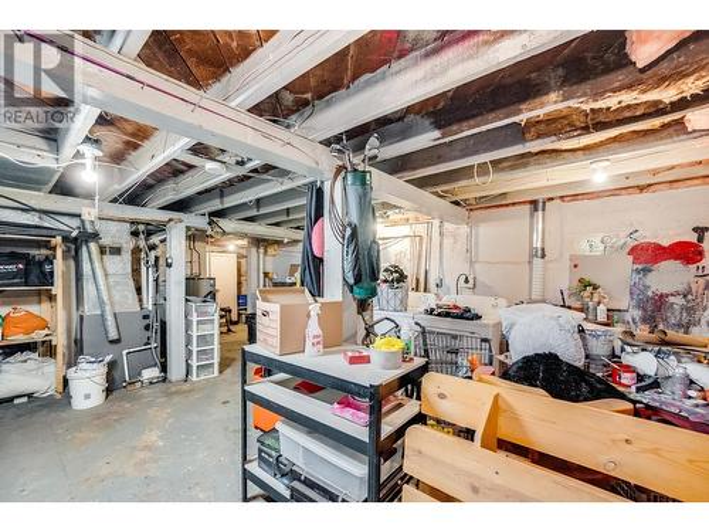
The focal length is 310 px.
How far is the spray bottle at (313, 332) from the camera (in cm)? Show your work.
Endpoints: (314, 303), (313, 355)
Actual size ≈ 27.2 cm
Apparent size = sqrt((314 - 313)^2 + (355 - 303)^2) = 52 px
Distance from the camera = focal length * actual size / apparent size = 310 * 27.2 / 52 = 162.2 cm
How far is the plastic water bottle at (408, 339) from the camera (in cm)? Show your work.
Endpoints: (406, 324), (409, 357)
Actual size ≈ 19.4 cm
Apparent size = sqrt((409 - 406)^2 + (357 - 324)^2) = 33 px
Distance from the camera = focal length * actual size / apparent size = 310 * 19.4 / 33 = 182.2 cm
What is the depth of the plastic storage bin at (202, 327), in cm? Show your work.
Endpoints: (187, 327), (216, 325)
Actual size ≈ 41.2 cm
Apparent size = sqrt((216 - 187)^2 + (327 - 325)^2) = 29 px
Distance from the camera = focal length * actual size / apparent size = 310 * 41.2 / 29 = 440.4 cm
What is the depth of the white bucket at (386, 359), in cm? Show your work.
Endpoints: (370, 358), (402, 360)
Actual size ≈ 14.6 cm
Apparent size = sqrt((402 - 370)^2 + (360 - 358)^2) = 32 px
Distance from the camera = focal length * actual size / apparent size = 310 * 14.6 / 32 = 141.4 cm
